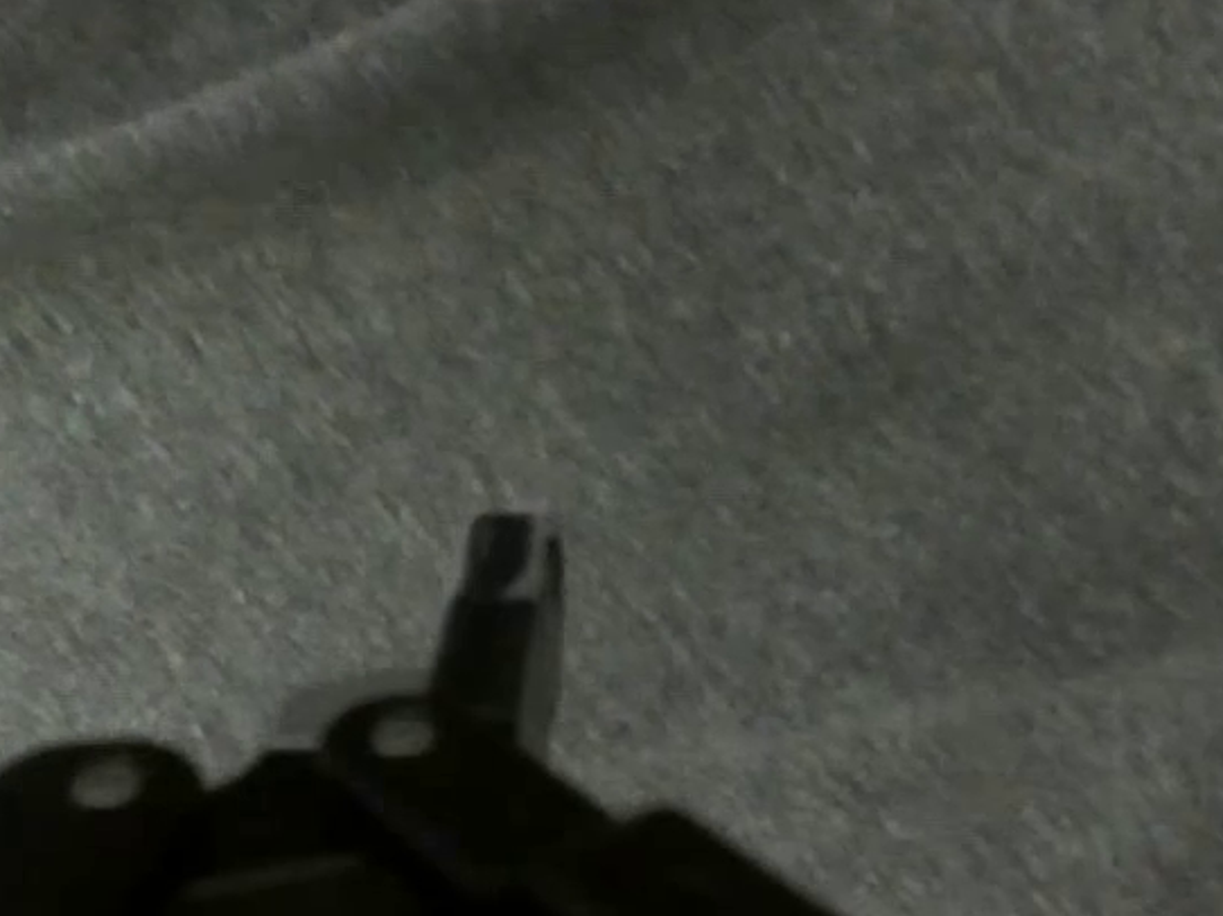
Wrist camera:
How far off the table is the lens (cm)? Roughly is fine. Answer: 25 cm.
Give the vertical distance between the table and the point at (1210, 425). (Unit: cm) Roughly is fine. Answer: 0 cm.
